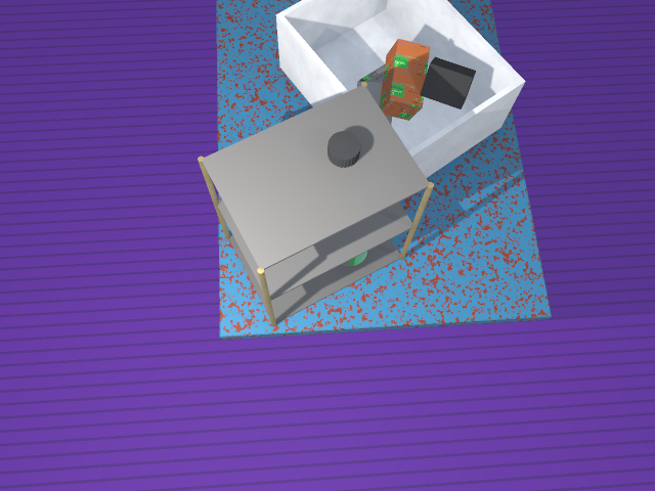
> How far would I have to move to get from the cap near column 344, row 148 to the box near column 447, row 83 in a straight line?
1.2 feet
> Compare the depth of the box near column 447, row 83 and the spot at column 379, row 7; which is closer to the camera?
the box near column 447, row 83
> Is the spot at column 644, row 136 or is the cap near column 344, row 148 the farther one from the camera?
the spot at column 644, row 136
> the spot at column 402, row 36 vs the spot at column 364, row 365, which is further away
the spot at column 364, row 365
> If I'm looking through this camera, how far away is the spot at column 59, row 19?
8.1 feet
